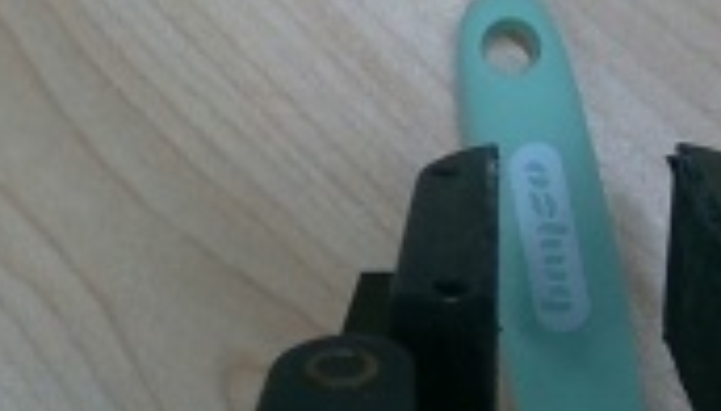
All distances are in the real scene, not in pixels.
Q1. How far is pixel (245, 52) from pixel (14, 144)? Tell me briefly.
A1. About 3.3 centimetres.

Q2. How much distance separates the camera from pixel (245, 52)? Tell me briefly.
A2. 13.1 centimetres or so.

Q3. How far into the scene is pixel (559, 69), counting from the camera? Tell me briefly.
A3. The camera is 12.3 centimetres from pixel (559, 69).

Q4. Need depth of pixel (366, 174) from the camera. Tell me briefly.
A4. Around 12.8 centimetres.

